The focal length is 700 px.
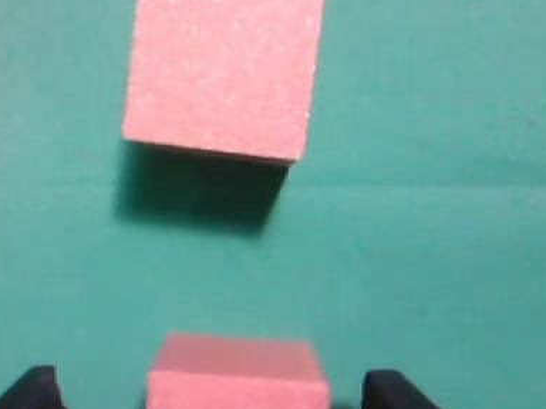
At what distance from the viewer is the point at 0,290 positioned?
0.144 metres

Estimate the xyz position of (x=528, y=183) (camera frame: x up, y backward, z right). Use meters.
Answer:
(0.004, -0.153, 0.054)

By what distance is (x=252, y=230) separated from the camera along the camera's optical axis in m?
0.146

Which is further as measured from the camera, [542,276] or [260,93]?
[542,276]

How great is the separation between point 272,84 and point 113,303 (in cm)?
5.9

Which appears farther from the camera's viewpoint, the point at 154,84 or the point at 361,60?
the point at 361,60

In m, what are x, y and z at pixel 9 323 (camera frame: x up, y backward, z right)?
(-0.025, -0.144, -0.056)

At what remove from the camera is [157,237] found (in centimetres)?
14.5

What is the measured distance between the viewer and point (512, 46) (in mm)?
153

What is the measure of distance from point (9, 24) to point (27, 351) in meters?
0.069

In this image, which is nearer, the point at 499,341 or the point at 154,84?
the point at 154,84

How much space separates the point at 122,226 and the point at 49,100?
0.031 m

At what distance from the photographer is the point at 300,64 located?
11.9 centimetres

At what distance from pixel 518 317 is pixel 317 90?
0.064 m

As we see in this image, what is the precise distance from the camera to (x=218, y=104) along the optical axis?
118 mm

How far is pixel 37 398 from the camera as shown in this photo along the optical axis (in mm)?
99

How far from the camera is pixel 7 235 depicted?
0.471ft

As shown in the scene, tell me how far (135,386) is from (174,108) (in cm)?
6.3

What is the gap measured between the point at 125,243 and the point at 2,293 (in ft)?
0.093

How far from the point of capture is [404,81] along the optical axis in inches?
5.97

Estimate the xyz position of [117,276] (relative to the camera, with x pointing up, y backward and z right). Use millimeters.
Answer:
(-15, -144, -33)
